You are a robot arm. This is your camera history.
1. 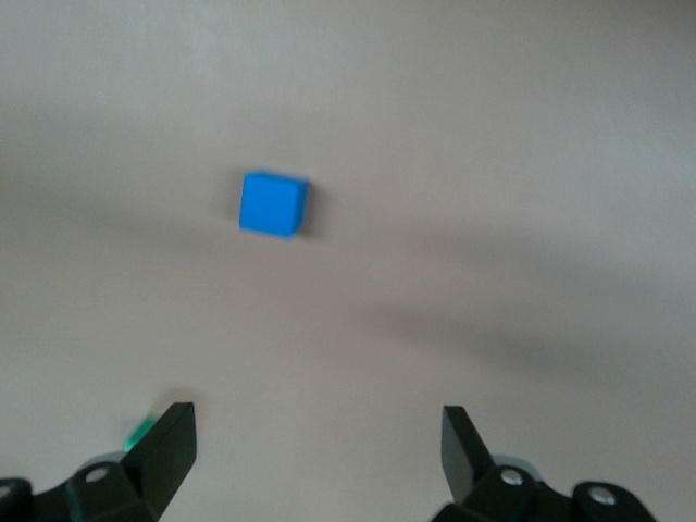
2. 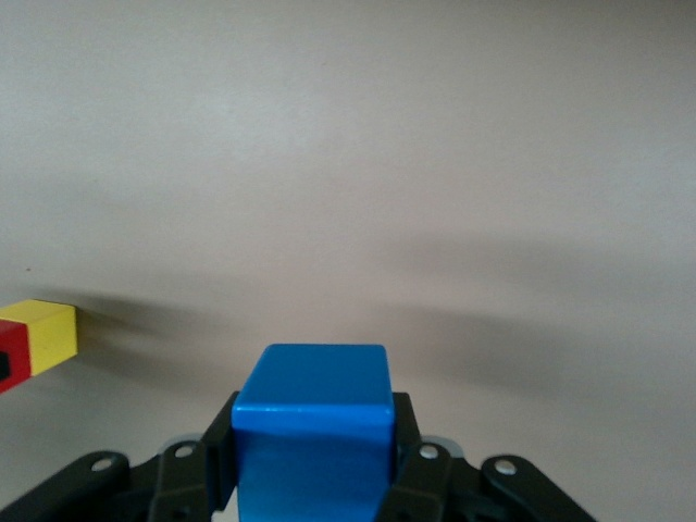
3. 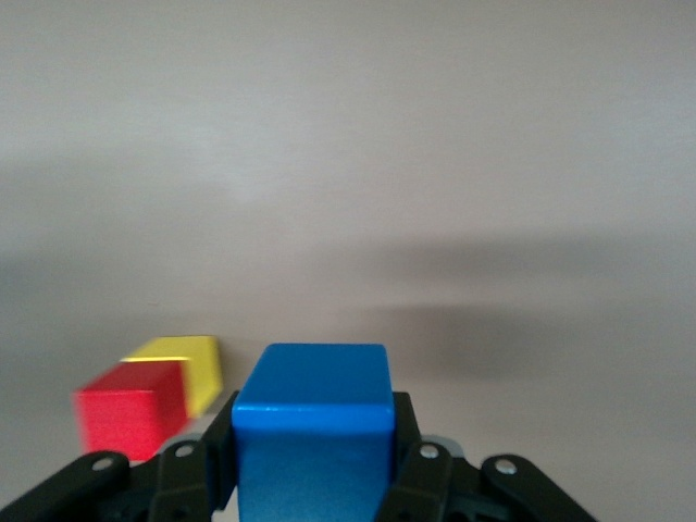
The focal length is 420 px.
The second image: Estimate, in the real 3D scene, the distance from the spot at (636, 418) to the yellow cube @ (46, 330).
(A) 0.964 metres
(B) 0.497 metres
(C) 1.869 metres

B

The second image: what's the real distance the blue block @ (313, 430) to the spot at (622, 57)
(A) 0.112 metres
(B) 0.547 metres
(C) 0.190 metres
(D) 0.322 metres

D

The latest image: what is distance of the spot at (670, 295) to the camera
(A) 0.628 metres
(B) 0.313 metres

B

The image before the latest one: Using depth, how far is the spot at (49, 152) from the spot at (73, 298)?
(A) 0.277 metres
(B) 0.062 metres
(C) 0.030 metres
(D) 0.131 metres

D

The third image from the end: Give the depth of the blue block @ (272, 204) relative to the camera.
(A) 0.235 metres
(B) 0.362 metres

B

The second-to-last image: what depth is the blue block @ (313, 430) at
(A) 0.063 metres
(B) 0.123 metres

B

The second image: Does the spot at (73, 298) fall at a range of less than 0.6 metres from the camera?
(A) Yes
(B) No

A

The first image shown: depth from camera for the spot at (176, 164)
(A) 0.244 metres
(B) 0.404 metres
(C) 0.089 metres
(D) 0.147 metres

B

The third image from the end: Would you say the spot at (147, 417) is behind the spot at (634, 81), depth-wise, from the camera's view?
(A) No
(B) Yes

B

